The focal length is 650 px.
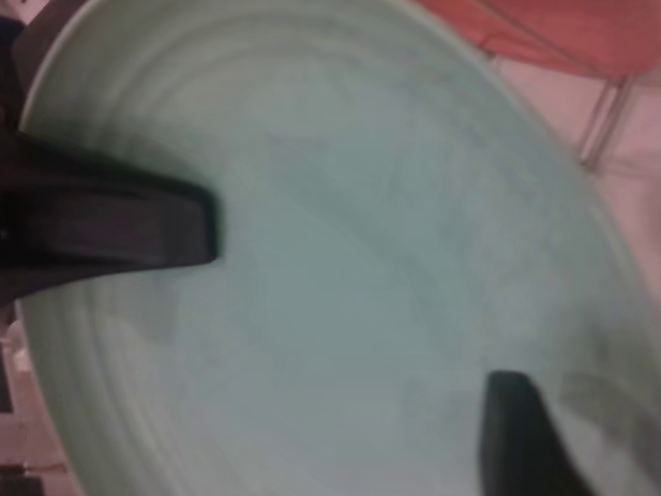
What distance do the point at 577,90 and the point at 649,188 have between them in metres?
0.061

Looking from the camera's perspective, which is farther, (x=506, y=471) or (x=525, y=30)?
(x=525, y=30)

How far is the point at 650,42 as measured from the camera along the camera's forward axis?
276 millimetres

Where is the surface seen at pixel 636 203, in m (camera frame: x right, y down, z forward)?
(0.126, -0.019, 0.271)

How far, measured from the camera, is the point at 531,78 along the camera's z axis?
0.323 metres

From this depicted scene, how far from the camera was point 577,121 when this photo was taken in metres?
0.299

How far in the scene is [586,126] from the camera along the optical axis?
0.295 m

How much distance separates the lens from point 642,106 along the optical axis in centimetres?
27.7

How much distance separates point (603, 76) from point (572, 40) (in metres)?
0.029

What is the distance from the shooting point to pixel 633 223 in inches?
10.68

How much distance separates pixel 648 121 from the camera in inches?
10.79

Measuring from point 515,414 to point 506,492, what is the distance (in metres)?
0.022

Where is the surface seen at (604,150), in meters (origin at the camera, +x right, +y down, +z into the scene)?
(0.119, -0.042, 0.287)

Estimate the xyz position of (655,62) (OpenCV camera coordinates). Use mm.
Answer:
(136, -78, 276)

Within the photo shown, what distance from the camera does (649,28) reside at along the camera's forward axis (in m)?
0.274

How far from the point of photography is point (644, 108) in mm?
276

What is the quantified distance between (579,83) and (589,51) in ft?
0.082

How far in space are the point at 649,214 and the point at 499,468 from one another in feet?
0.682

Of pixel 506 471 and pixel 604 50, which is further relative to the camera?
pixel 604 50

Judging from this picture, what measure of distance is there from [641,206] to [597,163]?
2.9 cm
